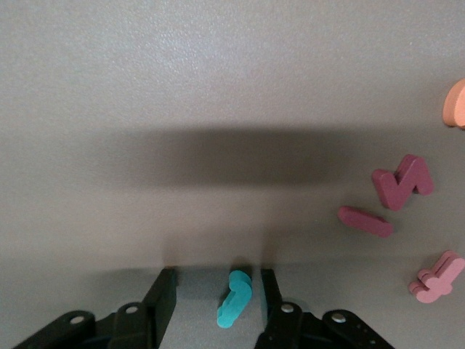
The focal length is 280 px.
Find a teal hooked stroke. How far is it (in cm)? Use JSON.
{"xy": [234, 298], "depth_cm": 15.7}
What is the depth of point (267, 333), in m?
0.093
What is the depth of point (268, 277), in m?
0.146
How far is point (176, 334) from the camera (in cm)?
17.0
